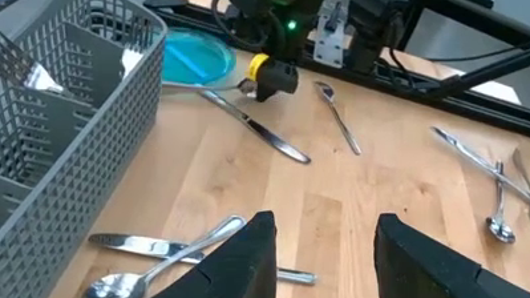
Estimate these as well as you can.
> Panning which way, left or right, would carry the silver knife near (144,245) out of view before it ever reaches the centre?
right
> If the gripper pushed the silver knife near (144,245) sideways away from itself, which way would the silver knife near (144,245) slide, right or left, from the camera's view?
left
